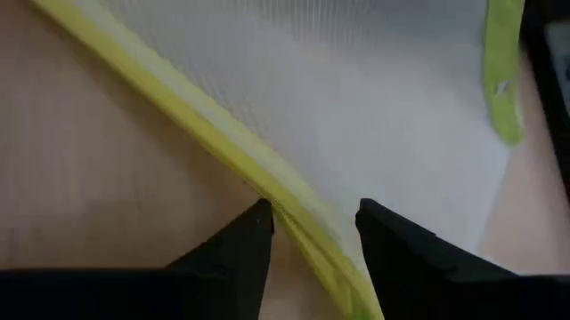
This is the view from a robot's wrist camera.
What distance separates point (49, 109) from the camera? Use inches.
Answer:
4.1 inches
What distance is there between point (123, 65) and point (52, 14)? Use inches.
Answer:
1.1 inches
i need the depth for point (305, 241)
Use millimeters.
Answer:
123 millimeters
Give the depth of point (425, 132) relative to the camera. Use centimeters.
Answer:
20.8 centimeters
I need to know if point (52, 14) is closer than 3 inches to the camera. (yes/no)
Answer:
no
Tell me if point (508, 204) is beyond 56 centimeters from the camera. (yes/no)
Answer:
no
